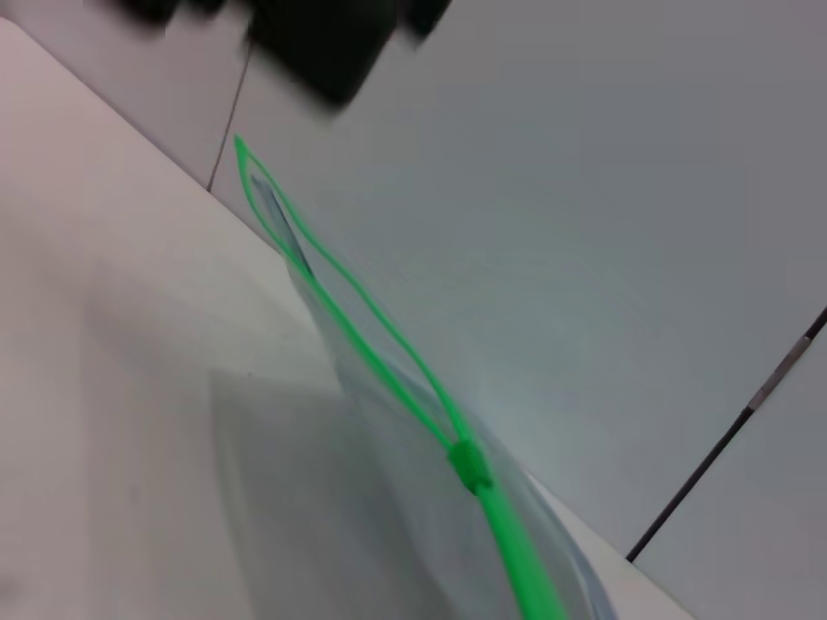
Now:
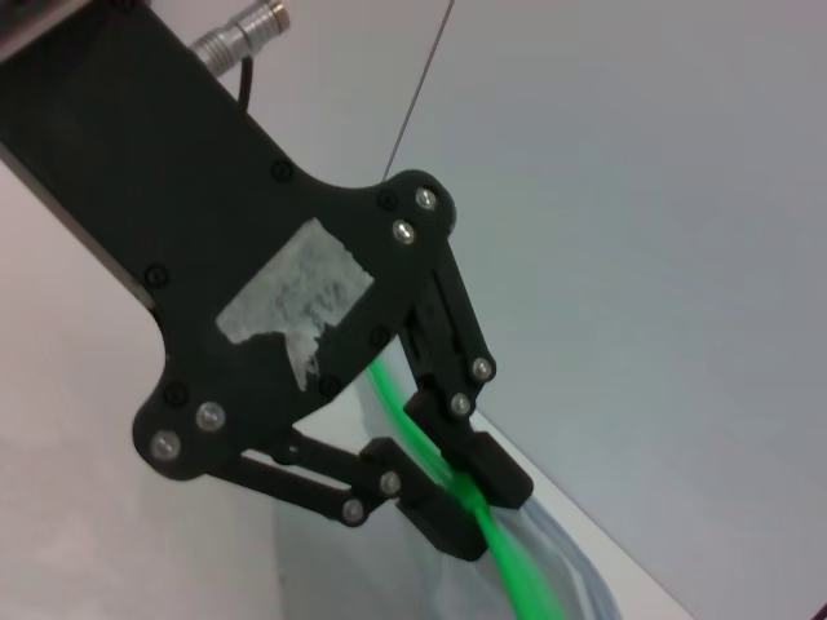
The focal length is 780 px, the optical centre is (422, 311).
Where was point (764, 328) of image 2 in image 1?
[626, 212]
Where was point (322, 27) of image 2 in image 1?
out of view
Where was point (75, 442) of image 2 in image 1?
out of view
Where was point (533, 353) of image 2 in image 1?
[404, 254]
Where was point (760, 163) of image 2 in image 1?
[620, 38]
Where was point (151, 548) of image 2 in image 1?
out of view
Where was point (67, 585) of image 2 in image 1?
out of view
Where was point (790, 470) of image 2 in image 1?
[652, 352]
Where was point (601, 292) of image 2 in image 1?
[469, 185]
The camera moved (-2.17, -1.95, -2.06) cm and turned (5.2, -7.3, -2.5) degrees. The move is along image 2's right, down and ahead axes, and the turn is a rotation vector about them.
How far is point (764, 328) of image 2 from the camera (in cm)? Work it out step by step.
In image 1: (626, 212)
Lens distortion: small
With the camera's turn undone = (626, 212) rotated by (-5.2, 7.3, 2.5) degrees = (737, 292)
Shift in y = 292 - 328 = -36 px
Pixels from centre = 292 - 311 = -19 px
Depth = (focal length * move down - pixels from centre * move ahead) / shift = (780 * (-1.95) - (-19) * (-2.06)) / (-36) = (-1521 - 39.14) / (-36) = -1560.14 / (-36) = 43.3 cm
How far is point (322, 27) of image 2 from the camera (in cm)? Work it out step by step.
In image 1: out of view, so can't triangulate
Estimated depth: about 69.5 cm
